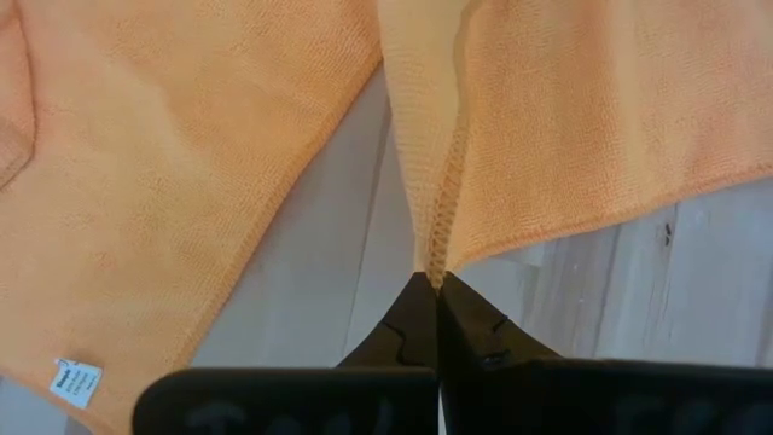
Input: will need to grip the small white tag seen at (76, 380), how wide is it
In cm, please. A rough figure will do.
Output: The small white tag seen at (76, 380): about 2 cm.
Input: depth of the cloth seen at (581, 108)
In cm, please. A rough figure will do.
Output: 18 cm or so.
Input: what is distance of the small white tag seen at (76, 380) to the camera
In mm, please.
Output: The camera is 200 mm from the small white tag seen at (76, 380).
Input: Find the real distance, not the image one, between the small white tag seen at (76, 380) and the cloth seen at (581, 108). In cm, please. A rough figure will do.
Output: Looks like 28 cm.
